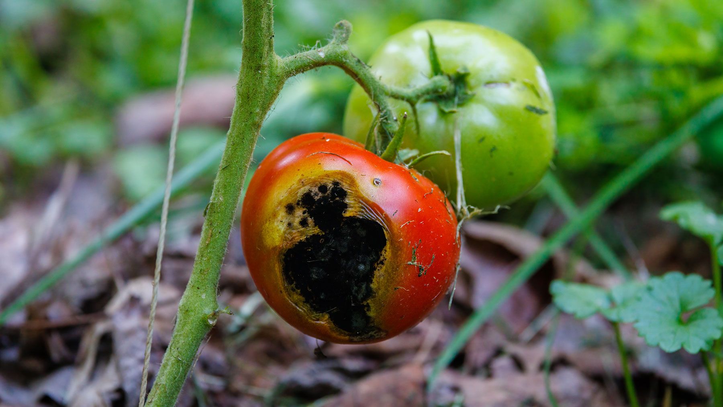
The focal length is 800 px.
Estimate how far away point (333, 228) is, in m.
0.233
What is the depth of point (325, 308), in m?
0.236
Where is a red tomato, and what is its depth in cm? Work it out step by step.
Position in the image: (347, 239)
Opposite edges: (252, 178), (438, 300)
Span in pixels = √((438 - 252)² + (300 - 178)²) = 222 px
True span ≈ 6.5 cm
Depth = focal length × true span / span in pixels = 800 × 6.5 / 222 = 23.4 cm
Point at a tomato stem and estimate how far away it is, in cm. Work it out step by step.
Position in the image: (363, 78)
Opposite edges: (283, 58), (442, 94)
Span in pixels = √((442 - 283)² + (94 - 58)²) = 163 px
True span ≈ 5.1 cm
Depth = focal length × true span / span in pixels = 800 × 5.1 / 163 = 25.0 cm
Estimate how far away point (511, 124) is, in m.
0.277
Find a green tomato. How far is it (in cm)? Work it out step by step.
Position in the image: (480, 118)
Opposite edges: (382, 45), (546, 169)
Span in pixels = √((546 - 382)² + (169 - 45)²) = 206 px
True span ≈ 7.2 cm
Depth = focal length × true span / span in pixels = 800 × 7.2 / 206 = 28.0 cm
